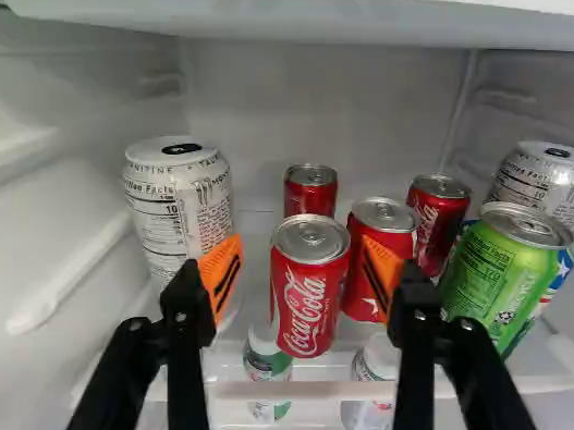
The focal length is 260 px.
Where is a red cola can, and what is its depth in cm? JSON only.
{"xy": [308, 298], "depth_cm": 17.1}
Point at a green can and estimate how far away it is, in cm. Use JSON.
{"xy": [502, 271], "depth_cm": 16.3}
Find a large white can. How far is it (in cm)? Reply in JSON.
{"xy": [178, 206], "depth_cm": 15.3}
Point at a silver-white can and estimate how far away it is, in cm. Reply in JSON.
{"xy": [544, 181], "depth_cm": 18.7}
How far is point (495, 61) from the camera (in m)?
0.313
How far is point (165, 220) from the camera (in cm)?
15.5
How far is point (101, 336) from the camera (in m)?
0.201
